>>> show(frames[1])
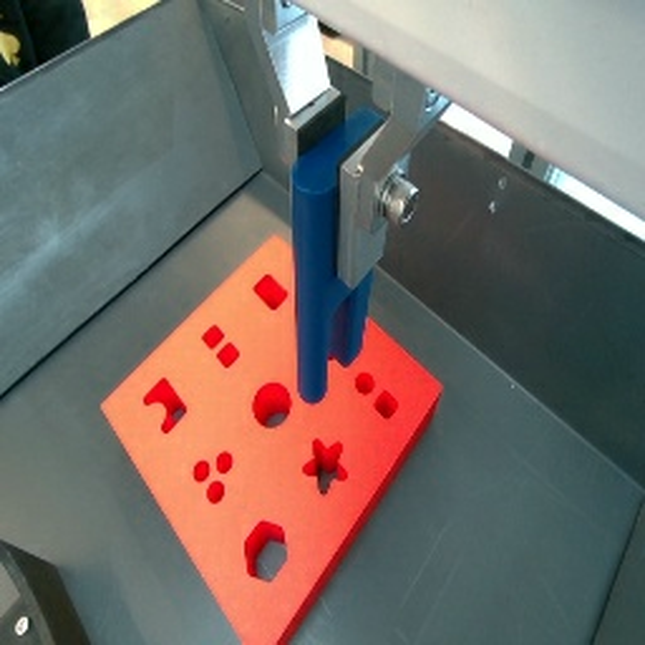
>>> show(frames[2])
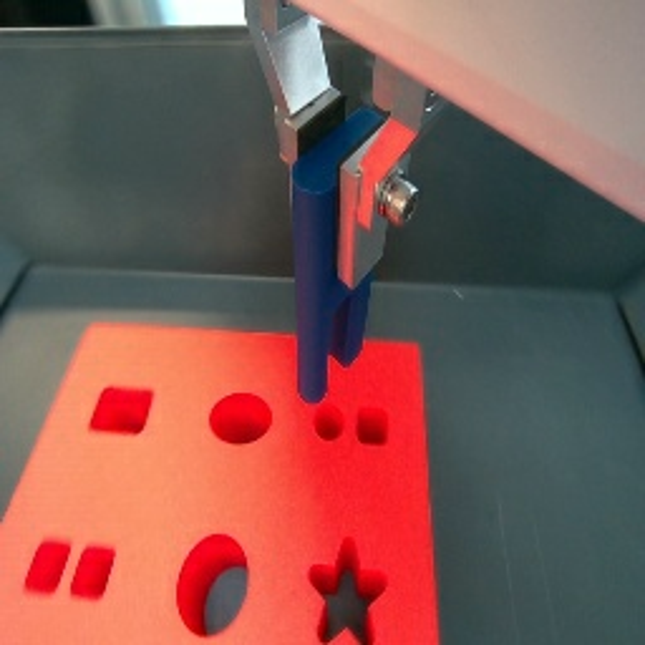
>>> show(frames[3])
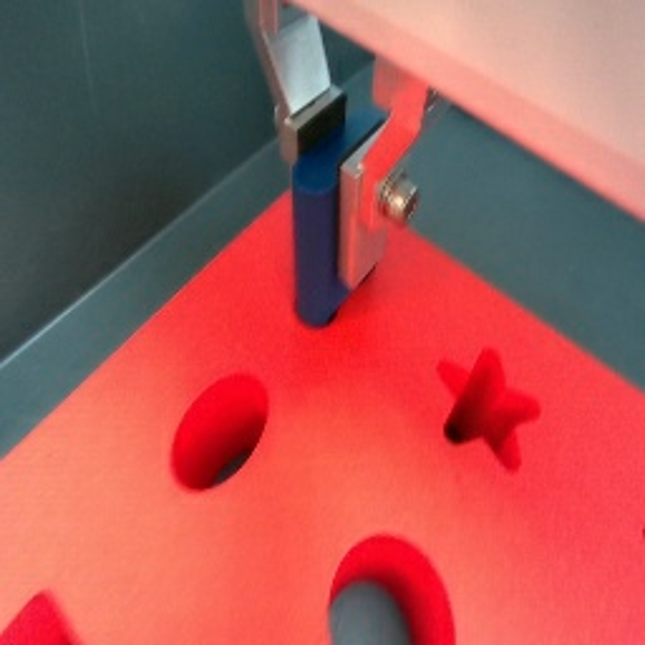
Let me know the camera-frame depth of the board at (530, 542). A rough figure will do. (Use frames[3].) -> Depth: 12 cm.
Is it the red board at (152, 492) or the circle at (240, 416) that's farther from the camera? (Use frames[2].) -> It's the circle.
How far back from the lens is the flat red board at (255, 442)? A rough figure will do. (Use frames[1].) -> About 35 cm from the camera.
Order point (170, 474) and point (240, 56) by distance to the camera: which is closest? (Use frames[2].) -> Point (170, 474) is nearer the lens.
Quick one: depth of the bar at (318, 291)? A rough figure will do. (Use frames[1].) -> I'd say 14 cm.
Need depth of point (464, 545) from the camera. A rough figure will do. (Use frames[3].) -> Its depth is about 12 cm.
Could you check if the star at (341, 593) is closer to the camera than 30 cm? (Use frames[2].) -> Yes
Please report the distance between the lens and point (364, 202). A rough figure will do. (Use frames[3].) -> 12 cm.
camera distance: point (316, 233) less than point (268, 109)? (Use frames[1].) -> Yes
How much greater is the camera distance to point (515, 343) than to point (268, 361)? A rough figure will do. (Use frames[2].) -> Estimated 6 cm.
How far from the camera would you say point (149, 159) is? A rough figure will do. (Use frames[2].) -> Looks like 31 cm.
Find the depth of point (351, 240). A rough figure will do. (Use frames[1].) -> It's roughly 12 cm from the lens.
